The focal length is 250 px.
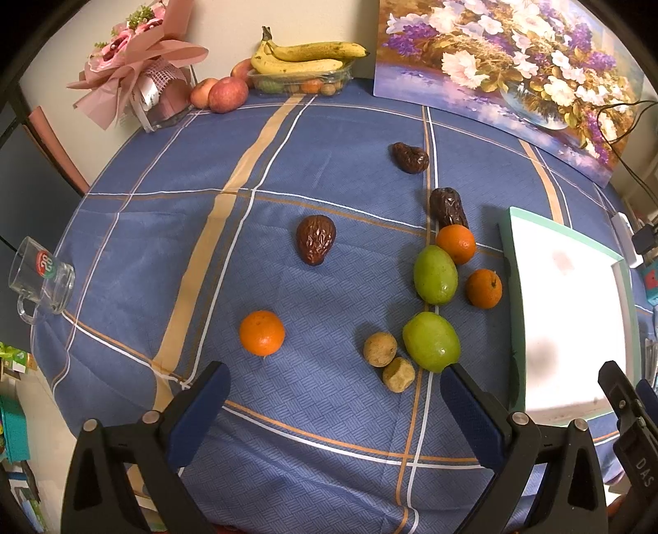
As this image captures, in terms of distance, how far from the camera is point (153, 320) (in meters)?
0.202

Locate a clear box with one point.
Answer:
[298,85]

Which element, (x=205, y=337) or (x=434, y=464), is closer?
(x=434, y=464)

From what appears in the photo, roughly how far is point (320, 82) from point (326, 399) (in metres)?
0.456

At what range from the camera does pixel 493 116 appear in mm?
301

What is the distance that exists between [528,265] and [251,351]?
287mm

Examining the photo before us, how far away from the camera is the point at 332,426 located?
170 mm

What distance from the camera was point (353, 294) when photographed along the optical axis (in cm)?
21.0

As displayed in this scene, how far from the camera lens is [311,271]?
8.59 inches

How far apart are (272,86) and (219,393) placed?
0.476 meters

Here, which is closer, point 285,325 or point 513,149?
point 285,325

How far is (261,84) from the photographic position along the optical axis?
0.327 m

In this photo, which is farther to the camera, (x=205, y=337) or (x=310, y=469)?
(x=205, y=337)

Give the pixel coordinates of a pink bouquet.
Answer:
[140, 78]

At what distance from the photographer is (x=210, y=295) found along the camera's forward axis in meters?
0.211

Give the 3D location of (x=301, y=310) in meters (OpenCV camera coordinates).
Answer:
(-0.026, 0.018, 0.206)

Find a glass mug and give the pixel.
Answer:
[41, 279]

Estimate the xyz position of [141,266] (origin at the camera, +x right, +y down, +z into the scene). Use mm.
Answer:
(-217, -25, 225)

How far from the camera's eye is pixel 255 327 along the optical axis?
0.175m

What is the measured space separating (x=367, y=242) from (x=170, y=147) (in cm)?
37.4
